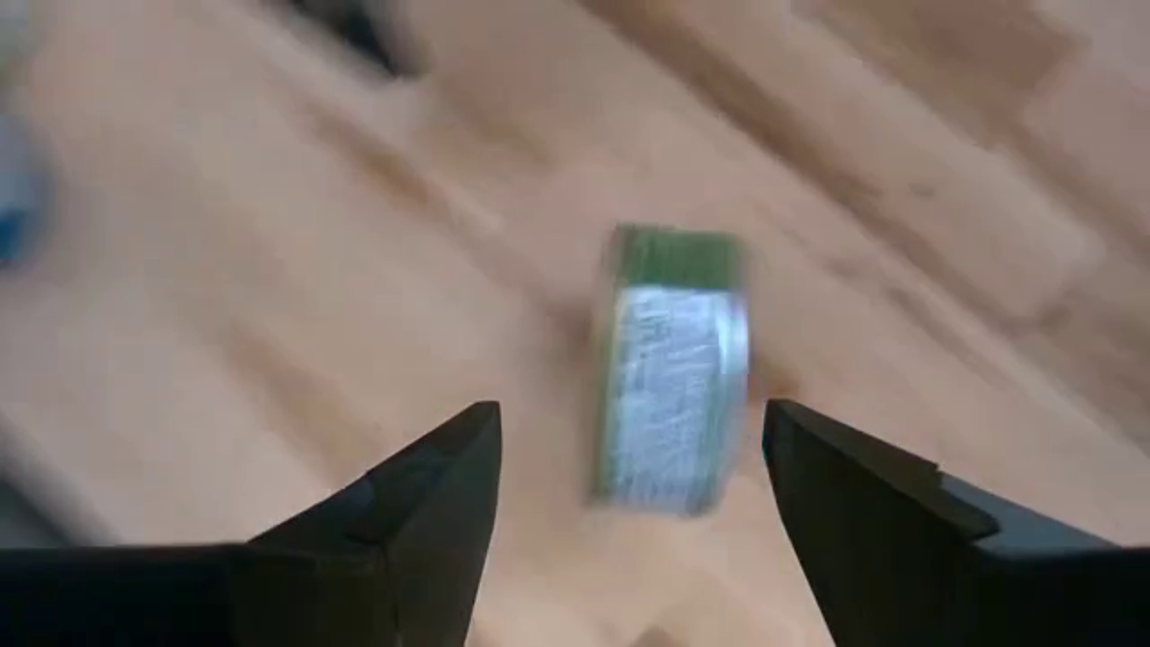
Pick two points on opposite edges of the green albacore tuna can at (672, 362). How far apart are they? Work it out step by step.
Real size ~ 7.5 cm
Edges: (670, 511), (674, 230)
Size in the image = sqrt((674 - 670)**2 + (511 - 230)**2) = 281 px
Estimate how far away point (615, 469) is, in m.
0.144
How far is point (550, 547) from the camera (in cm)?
23.2
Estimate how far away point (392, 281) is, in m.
0.235
